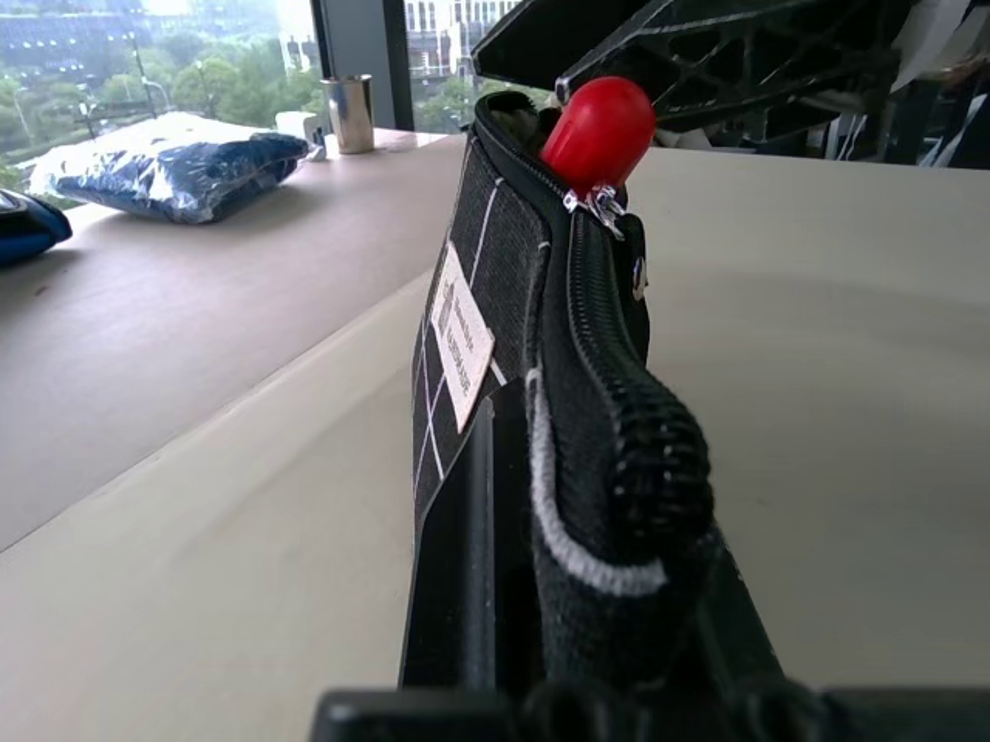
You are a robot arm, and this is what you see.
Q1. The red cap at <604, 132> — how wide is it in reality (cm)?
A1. Around 1.4 cm.

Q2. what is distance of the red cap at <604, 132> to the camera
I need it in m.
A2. Around 0.092 m.

